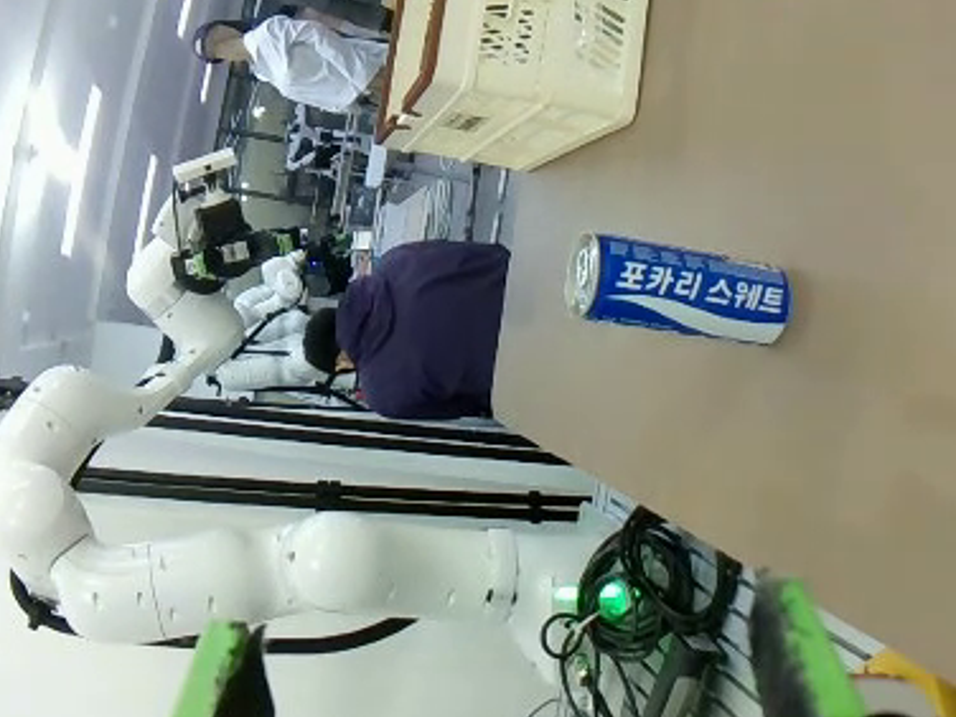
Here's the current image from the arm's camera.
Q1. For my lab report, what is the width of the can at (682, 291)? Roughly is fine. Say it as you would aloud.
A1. Five centimetres.

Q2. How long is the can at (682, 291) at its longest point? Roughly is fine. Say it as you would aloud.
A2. Fourteen centimetres.

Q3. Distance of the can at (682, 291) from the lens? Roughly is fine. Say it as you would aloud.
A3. Fifty-four centimetres.

